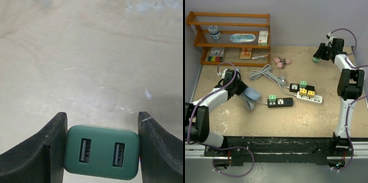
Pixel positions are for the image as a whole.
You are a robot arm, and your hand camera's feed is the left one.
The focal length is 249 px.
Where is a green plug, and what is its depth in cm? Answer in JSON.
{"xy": [102, 151], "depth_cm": 12.0}
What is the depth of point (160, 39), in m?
0.197
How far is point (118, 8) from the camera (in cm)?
21.1
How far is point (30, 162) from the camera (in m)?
0.076
